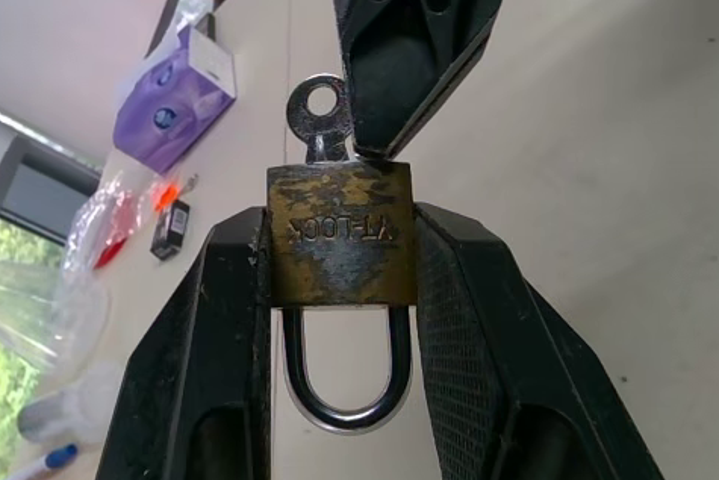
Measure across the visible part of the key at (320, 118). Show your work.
Actual size ≈ 1.1 cm
Opposite edges: (286, 122), (350, 116)
Apparent size = √((350 - 286)² + (122 - 116)²) = 64 px
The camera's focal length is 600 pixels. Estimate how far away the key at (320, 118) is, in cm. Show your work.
Distance = focal length × actual size / apparent size = 600 × 1.1 / 64 = 10.3 cm
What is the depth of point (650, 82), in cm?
22.9
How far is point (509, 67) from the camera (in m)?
0.294
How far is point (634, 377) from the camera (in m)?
0.182
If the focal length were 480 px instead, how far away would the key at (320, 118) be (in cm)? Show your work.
Distance = focal length × actual size / apparent size = 480 × 1.1 / 64 = 8.2 cm
